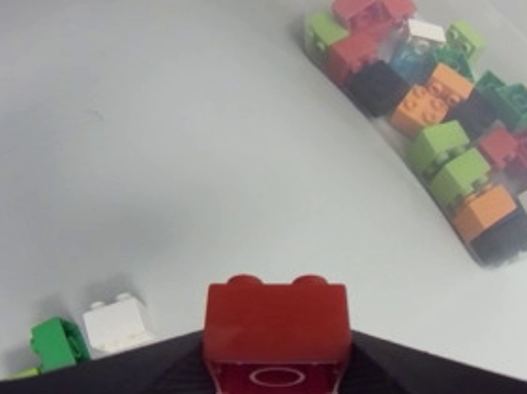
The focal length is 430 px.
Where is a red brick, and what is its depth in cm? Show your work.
Pixel: (278, 338)
Edge pixels: (203, 337), (351, 340)
Span in pixels = √((351 − 203)² + (340 − 337)²) = 148 px
Actual span ≈ 3.2 cm
Distance from the camera = focal length × actual span ÷ span in pixels = 430 × 3.2 ÷ 148 = 9.3 cm
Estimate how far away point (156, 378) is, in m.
0.06
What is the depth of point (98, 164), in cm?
27.5
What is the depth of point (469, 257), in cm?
27.2
